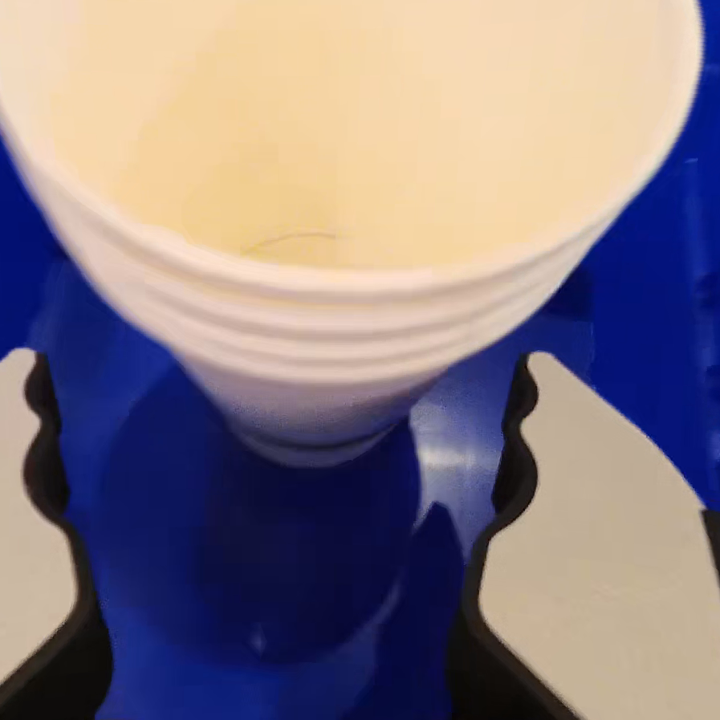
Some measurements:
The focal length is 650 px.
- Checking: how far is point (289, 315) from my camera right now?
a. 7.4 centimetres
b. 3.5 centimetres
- a.
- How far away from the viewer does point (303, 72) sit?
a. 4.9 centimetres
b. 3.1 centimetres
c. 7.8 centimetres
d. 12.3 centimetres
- d.
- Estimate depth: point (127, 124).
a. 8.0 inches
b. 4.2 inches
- b.
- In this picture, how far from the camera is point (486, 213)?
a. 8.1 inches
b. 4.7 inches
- b.
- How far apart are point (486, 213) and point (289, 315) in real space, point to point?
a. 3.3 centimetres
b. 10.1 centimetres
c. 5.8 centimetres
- c.
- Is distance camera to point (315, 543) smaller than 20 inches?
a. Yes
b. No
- a.
